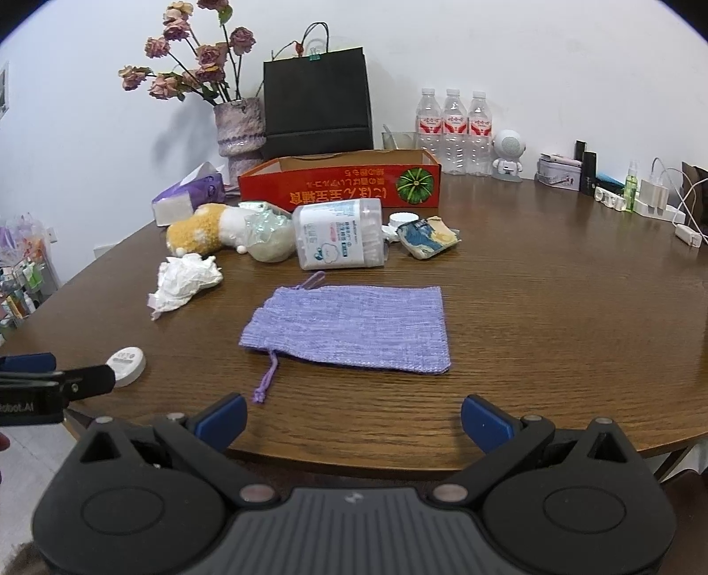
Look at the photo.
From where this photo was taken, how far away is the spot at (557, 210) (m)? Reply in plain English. It's roughly 0.498 meters from the lens.
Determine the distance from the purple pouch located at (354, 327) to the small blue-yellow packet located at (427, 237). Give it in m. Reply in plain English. It comes to 0.166 meters.
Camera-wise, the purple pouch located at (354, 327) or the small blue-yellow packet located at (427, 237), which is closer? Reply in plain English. It's the purple pouch.
